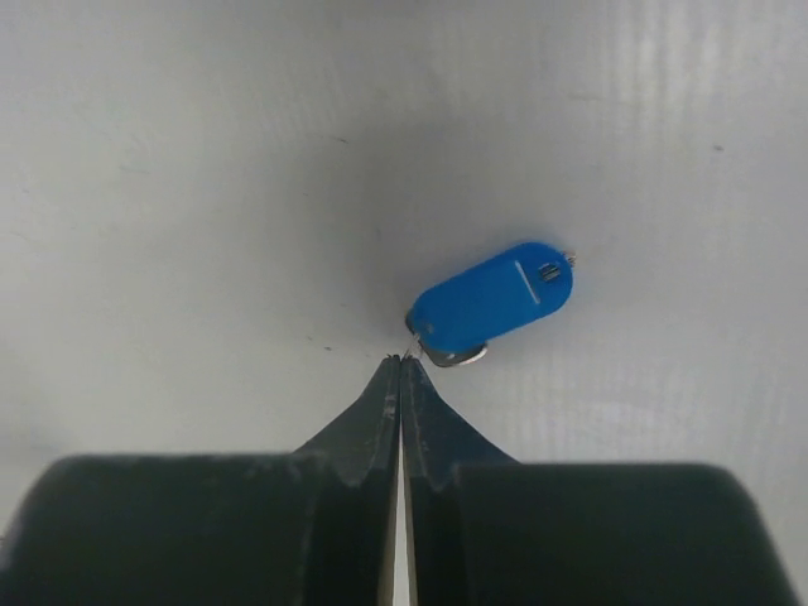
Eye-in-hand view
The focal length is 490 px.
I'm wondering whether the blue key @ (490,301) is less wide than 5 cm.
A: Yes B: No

A

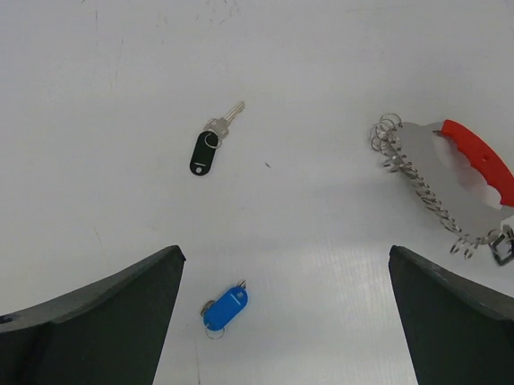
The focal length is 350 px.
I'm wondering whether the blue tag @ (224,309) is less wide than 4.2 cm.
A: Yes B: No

A

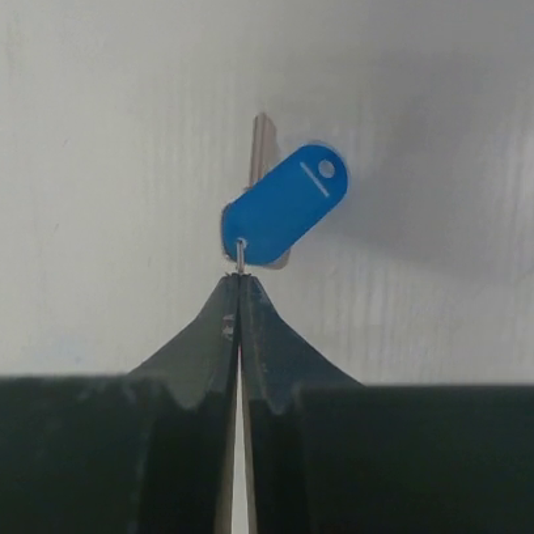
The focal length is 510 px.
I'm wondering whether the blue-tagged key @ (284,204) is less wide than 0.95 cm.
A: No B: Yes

A

